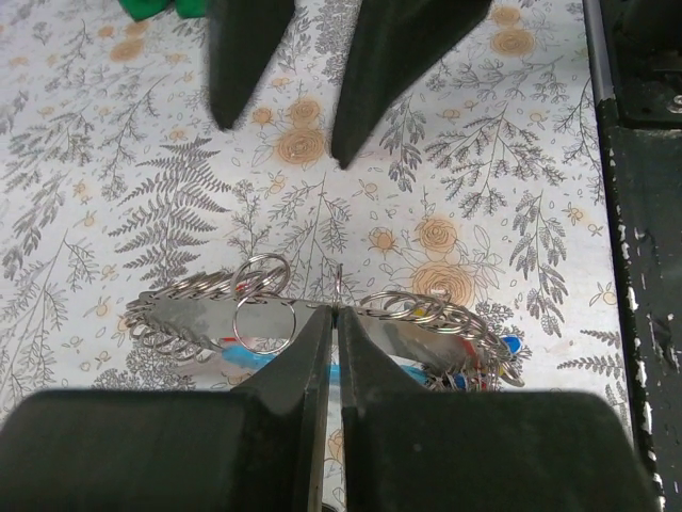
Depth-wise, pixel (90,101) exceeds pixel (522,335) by 6.5 inches.
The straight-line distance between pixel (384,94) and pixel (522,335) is 7.6 inches.
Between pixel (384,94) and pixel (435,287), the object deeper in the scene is pixel (435,287).
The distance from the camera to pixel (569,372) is 9.4 inches.
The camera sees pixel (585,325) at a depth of 9.9 inches.
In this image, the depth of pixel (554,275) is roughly 10.6 inches.
